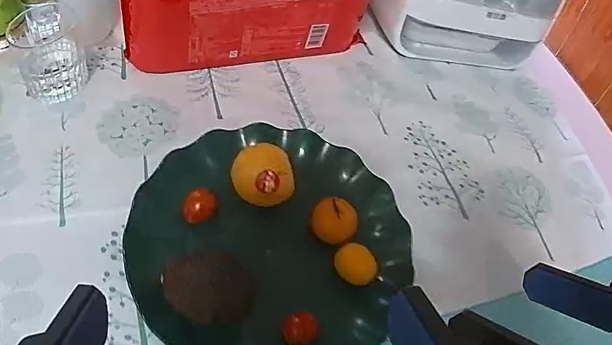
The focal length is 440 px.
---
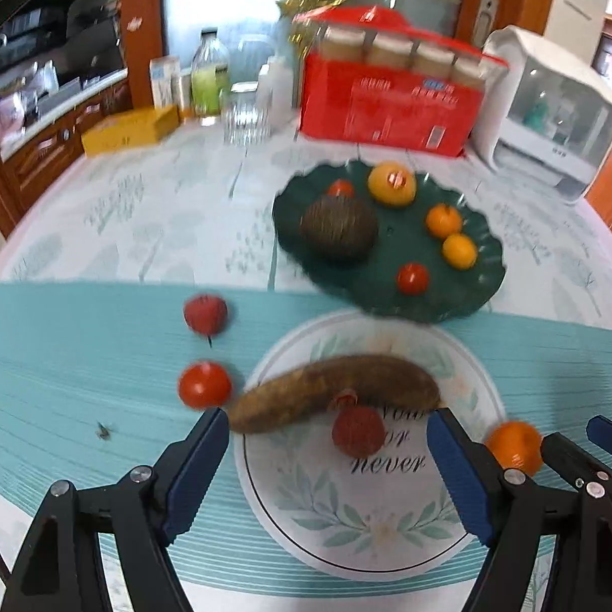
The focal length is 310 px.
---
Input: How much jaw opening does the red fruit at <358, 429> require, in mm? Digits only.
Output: 34
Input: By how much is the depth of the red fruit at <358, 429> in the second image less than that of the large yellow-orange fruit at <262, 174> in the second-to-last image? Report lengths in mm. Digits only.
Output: 186
